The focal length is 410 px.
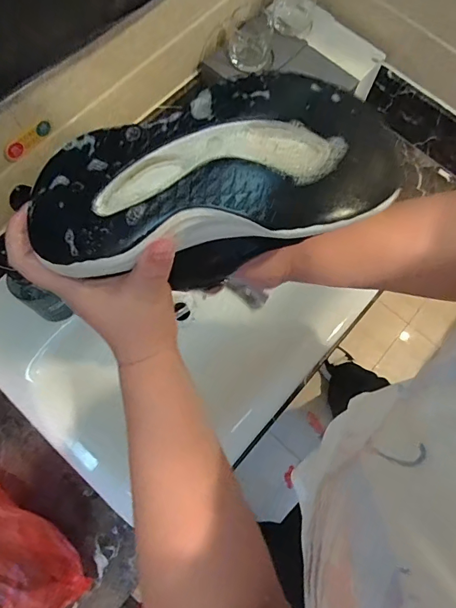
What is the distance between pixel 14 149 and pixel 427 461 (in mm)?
599

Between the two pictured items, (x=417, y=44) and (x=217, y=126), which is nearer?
(x=217, y=126)

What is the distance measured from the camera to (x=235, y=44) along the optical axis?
0.697 m

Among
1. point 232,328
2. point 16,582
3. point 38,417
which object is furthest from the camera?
point 232,328

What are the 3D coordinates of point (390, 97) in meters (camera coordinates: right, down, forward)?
(0.318, -0.402, 0.810)

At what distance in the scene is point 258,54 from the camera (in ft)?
2.342

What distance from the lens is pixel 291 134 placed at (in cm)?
24.8

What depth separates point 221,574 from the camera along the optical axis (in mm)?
262

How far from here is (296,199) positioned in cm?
24.2

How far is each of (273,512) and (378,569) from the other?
46.94 inches

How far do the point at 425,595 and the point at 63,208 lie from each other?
0.869 ft

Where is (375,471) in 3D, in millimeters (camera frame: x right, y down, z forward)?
(79, 89, 222)

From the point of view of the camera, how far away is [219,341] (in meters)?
0.684

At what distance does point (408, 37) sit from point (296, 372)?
2.021 feet

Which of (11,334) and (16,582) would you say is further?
(11,334)

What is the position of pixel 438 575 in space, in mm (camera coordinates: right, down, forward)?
(83, 107, 164)

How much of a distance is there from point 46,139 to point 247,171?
45.1cm

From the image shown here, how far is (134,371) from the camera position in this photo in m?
0.308

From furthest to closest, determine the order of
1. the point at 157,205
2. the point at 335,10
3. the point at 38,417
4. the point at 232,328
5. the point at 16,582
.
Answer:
the point at 335,10
the point at 232,328
the point at 38,417
the point at 16,582
the point at 157,205

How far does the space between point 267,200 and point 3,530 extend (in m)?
0.507

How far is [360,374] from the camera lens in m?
1.298

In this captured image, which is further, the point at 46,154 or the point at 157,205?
the point at 46,154

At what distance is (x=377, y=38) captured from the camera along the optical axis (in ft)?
2.468
